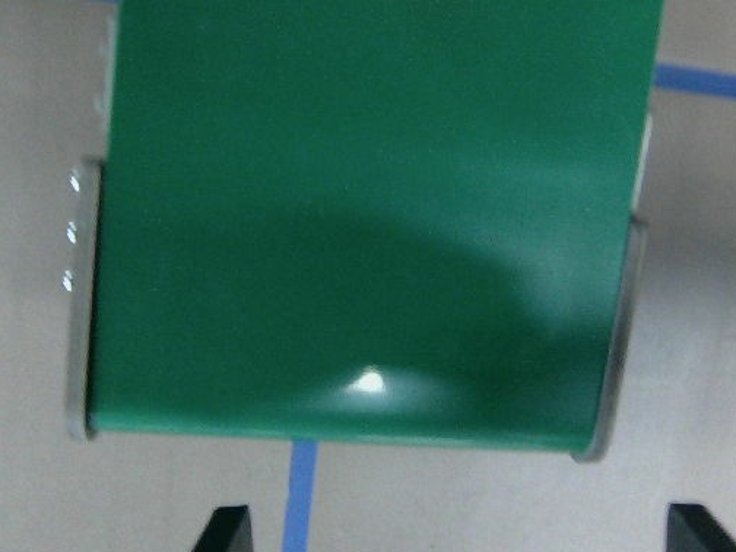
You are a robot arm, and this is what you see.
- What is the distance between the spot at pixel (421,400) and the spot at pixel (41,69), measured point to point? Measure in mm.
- Best guess: 173 millimeters.
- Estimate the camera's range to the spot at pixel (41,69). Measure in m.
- Close to 0.239 meters.
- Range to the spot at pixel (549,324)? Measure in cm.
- It's roughly 19.6 centimeters from the lens.
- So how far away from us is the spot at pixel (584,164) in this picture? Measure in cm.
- Its depth is about 19.0 centimeters.
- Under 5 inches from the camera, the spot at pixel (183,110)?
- no
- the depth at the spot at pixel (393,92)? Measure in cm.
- Looks like 18.3 centimeters.
